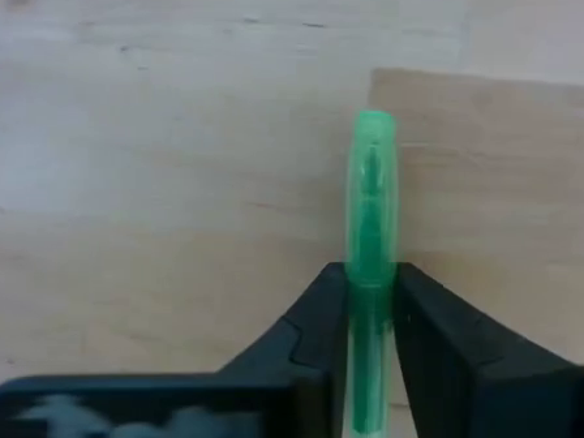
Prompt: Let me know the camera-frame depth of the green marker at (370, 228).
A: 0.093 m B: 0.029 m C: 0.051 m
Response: A: 0.093 m

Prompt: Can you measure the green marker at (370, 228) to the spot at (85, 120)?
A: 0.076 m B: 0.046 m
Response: A: 0.076 m

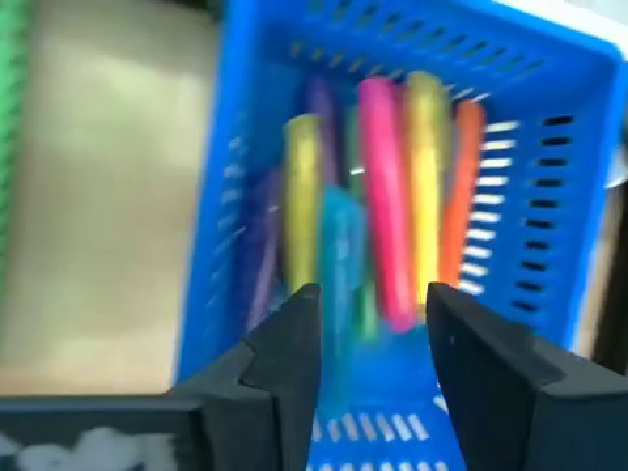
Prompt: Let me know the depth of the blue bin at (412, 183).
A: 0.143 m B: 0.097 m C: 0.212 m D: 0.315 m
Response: A: 0.143 m

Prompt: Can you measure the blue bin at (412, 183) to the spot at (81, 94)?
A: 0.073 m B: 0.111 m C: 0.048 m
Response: B: 0.111 m

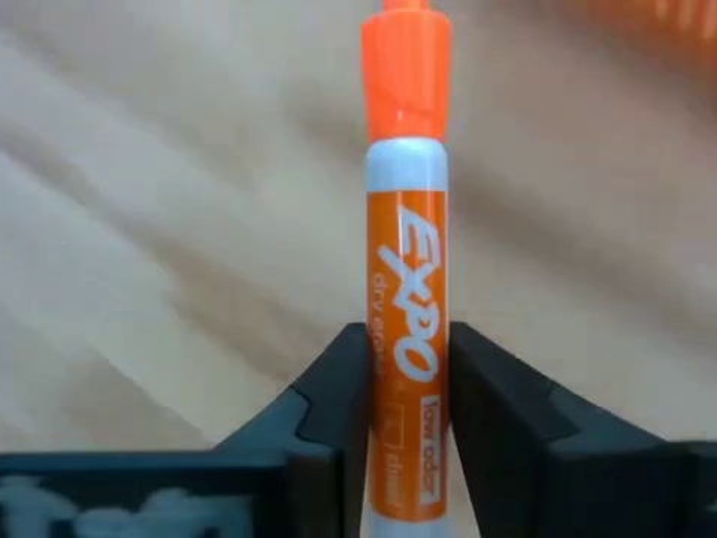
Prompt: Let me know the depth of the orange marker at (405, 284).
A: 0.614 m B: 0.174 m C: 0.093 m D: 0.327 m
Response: C: 0.093 m

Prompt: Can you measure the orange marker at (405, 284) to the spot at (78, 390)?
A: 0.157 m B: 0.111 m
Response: A: 0.157 m

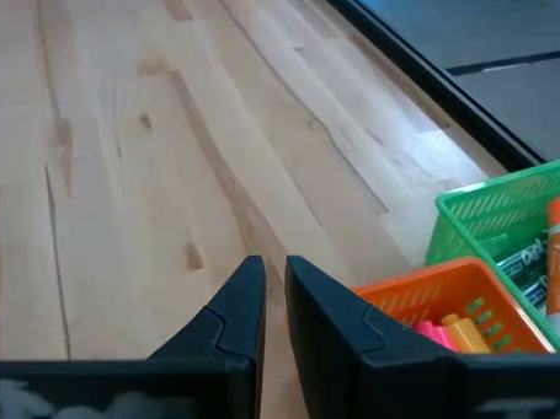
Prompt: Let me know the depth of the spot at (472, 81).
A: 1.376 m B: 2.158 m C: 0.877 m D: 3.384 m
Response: B: 2.158 m

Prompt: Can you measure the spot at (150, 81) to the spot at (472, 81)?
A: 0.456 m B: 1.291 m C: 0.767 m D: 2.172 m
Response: D: 2.172 m

